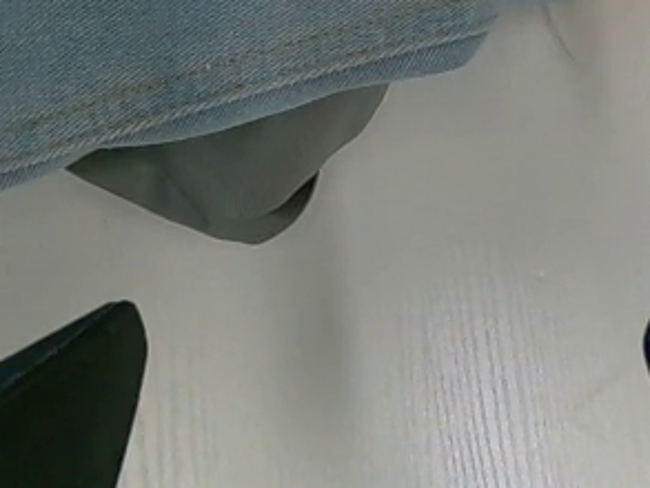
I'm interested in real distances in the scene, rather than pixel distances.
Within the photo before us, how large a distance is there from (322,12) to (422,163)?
14.2cm

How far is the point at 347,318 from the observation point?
350 millimetres

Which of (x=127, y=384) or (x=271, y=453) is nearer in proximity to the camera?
(x=127, y=384)

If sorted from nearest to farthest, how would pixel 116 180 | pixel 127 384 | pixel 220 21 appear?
pixel 127 384 < pixel 220 21 < pixel 116 180

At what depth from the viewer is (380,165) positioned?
35.7 cm

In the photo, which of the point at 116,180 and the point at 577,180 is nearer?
the point at 116,180

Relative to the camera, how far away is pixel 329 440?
0.345m

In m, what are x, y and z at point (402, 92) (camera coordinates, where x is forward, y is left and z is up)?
(0.360, -0.033, 0.064)

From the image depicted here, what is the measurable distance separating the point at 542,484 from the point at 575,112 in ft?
0.511

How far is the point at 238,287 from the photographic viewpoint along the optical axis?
1.151ft

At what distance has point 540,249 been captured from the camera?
35.4 cm

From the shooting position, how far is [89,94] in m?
0.227

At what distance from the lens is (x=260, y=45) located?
22.6 cm

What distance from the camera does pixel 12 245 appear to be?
1.151 ft

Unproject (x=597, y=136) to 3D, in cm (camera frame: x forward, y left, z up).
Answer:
(36.0, -11.7, 4.6)

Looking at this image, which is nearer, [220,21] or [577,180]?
[220,21]

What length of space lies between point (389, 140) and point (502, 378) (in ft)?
0.354

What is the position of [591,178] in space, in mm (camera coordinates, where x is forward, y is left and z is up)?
(358, -113, 28)

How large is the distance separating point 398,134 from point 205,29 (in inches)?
5.77

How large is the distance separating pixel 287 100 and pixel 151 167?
0.224 feet

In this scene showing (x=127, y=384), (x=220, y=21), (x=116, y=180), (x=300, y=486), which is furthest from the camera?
(x=300, y=486)

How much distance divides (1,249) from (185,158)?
11.6 cm

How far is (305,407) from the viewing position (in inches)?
13.64
